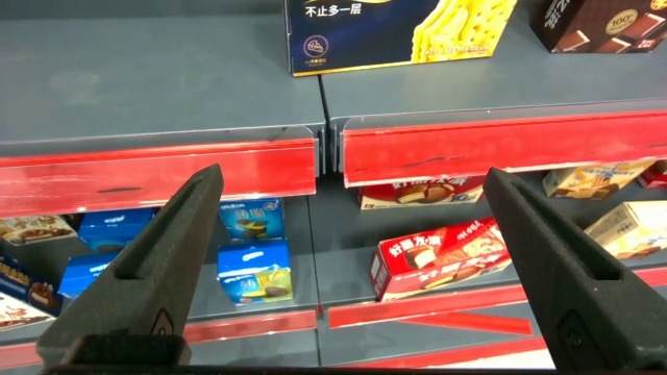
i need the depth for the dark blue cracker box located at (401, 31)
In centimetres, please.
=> Maybe 23.0 cm.
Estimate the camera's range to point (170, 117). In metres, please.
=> 0.215 m or so.
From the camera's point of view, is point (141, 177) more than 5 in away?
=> yes
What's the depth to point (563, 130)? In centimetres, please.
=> Roughly 23.0 cm from the viewpoint.
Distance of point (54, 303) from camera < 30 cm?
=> no
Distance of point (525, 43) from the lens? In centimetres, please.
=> Approximately 27.3 cm.
